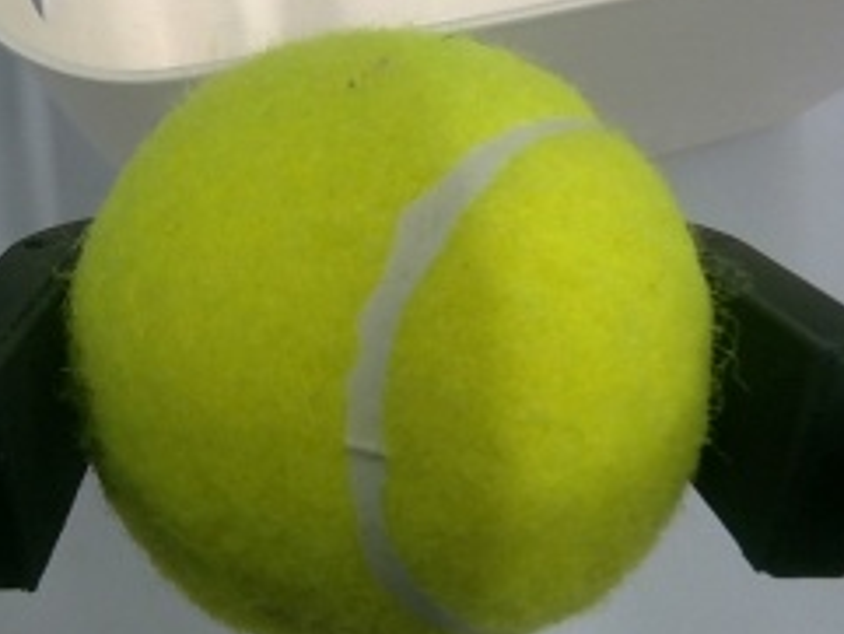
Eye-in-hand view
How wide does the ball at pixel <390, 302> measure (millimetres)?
61 mm
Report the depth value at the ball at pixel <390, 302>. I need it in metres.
0.060 m
